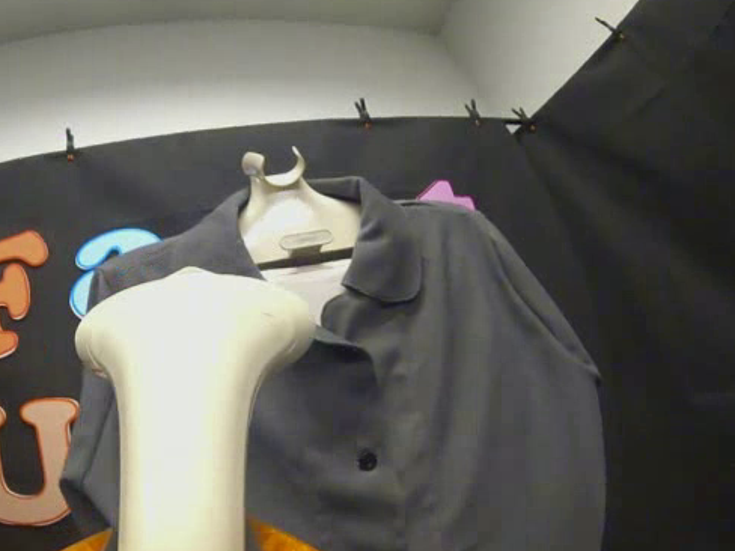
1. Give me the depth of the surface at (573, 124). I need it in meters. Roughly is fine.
1.30
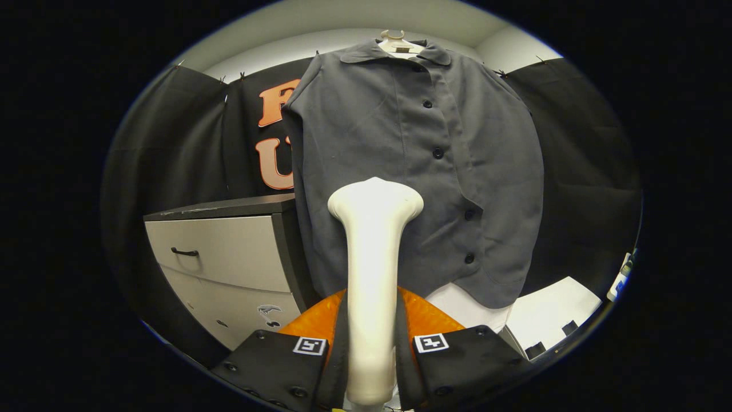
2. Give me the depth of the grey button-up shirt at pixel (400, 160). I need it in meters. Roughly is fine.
0.25
